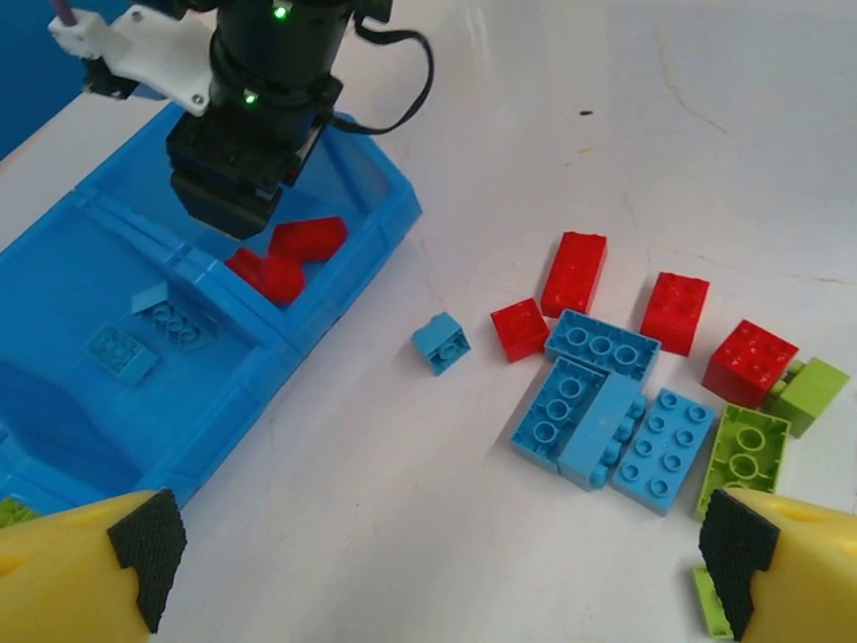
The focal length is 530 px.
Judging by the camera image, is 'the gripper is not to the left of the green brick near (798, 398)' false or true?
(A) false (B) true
(A)
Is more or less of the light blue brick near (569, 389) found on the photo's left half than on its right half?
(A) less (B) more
(A)
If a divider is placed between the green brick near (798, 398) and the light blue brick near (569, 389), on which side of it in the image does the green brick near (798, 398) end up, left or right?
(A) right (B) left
(A)
